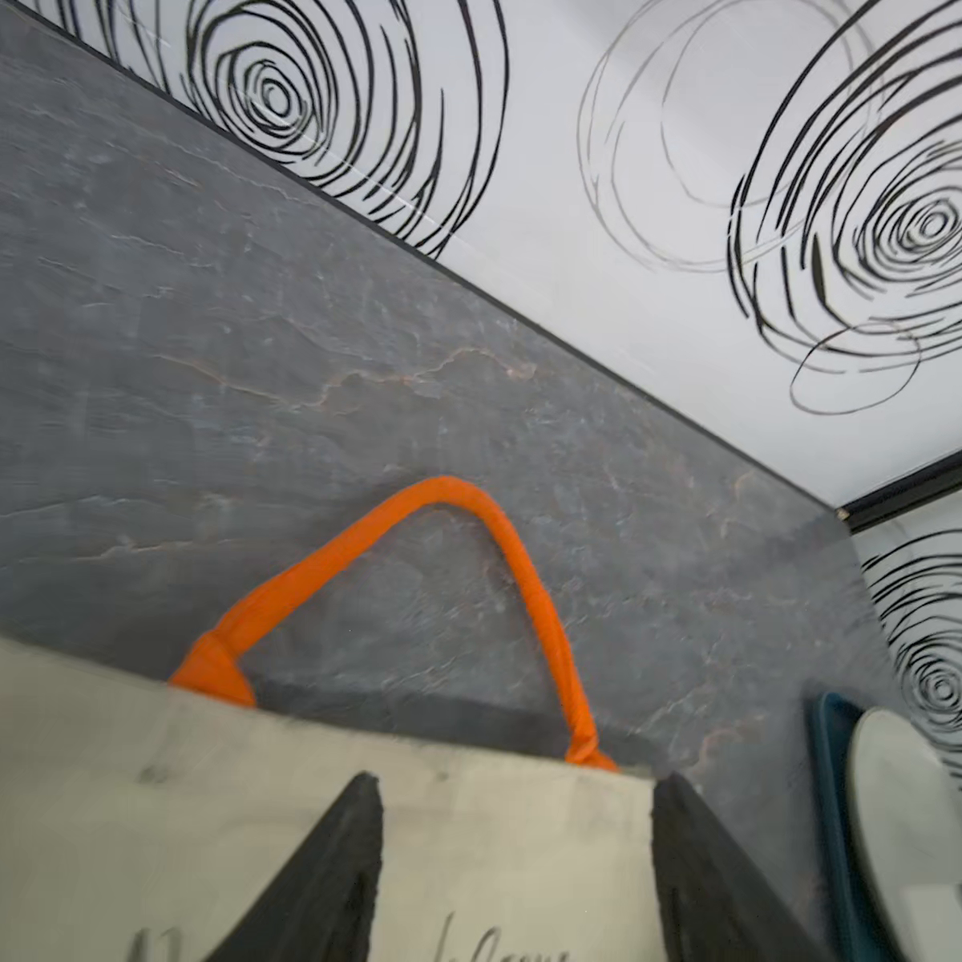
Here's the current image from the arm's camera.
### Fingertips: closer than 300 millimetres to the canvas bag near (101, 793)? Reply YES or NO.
YES

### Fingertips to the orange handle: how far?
About 152 millimetres

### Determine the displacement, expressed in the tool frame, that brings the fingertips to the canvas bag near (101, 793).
Left by 136 millimetres, down by 74 millimetres and forward by 51 millimetres

